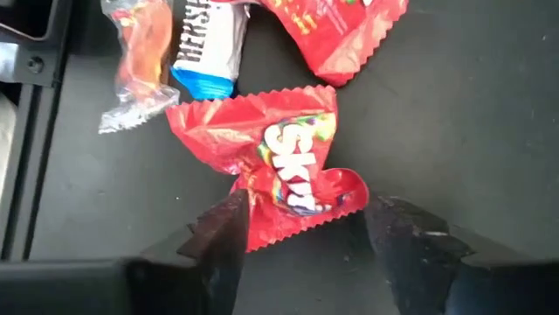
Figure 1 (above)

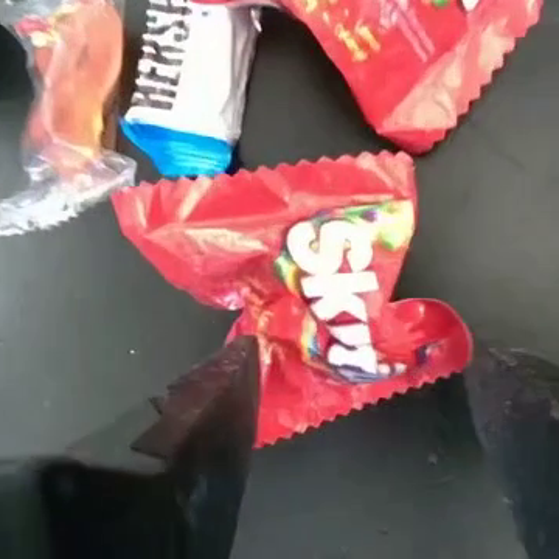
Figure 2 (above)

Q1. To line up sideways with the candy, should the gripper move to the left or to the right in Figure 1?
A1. left

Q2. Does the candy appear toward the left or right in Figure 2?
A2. left

